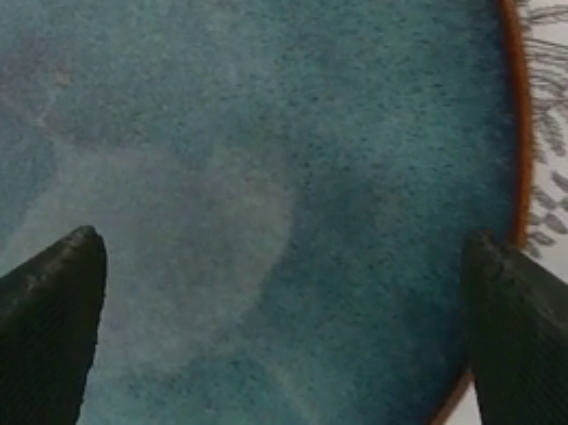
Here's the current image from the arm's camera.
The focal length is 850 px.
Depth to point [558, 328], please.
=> It's roughly 97 millimeters from the lens.
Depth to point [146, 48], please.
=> It's roughly 181 millimeters from the lens.
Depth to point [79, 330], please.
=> It's roughly 133 millimeters from the lens.
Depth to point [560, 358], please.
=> It's roughly 95 millimeters from the lens.
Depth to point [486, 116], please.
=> It's roughly 152 millimeters from the lens.
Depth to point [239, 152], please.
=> It's roughly 183 millimeters from the lens.
